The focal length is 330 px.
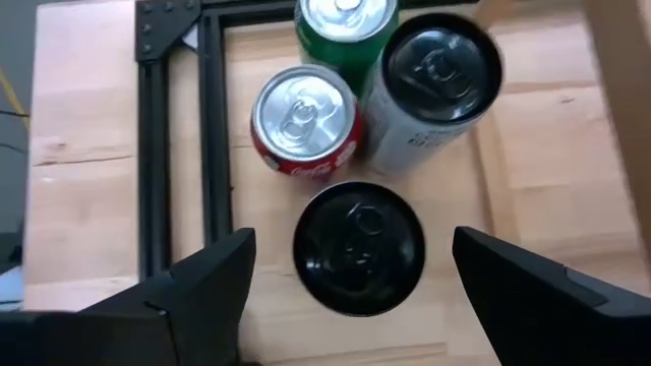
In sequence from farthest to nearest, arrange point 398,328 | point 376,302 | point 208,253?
point 398,328
point 376,302
point 208,253

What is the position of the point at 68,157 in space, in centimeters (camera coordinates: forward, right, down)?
(28.8, -22.9, -2.5)

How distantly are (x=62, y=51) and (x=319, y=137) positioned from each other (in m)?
0.29

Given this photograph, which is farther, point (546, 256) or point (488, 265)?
point (546, 256)

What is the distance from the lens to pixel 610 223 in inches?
11.32

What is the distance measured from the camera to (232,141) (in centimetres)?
29.7

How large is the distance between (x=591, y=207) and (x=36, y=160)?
1.626 ft

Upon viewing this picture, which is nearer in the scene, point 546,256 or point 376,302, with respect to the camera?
point 376,302

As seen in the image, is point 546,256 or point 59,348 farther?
point 546,256

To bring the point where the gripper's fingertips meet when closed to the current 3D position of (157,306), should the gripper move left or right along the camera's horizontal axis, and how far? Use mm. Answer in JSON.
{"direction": "left", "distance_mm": 40}

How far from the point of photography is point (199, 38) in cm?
29.3

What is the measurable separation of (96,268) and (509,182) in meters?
0.36

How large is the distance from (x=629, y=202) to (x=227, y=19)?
40.0cm

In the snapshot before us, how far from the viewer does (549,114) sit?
0.975 feet

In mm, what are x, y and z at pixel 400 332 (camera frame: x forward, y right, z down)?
(275, 61, 123)

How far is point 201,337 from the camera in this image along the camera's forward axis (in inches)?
2.78

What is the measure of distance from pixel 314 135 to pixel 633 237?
0.31 m

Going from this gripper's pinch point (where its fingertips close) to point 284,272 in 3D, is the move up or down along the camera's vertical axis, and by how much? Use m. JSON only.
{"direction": "down", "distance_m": 0.056}

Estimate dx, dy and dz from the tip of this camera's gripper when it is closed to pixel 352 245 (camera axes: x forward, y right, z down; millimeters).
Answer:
(23, 0, 5)

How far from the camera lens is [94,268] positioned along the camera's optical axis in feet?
0.90

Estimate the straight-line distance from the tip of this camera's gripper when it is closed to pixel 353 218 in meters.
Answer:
0.03

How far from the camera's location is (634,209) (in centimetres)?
28.8

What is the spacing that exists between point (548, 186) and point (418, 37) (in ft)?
0.72

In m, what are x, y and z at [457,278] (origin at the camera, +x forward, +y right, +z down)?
(0.278, 0.110, 0.078)

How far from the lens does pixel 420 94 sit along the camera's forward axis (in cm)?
14.4

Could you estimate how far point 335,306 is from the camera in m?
0.13

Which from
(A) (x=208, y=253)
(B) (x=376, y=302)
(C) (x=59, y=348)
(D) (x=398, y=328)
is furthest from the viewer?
(D) (x=398, y=328)
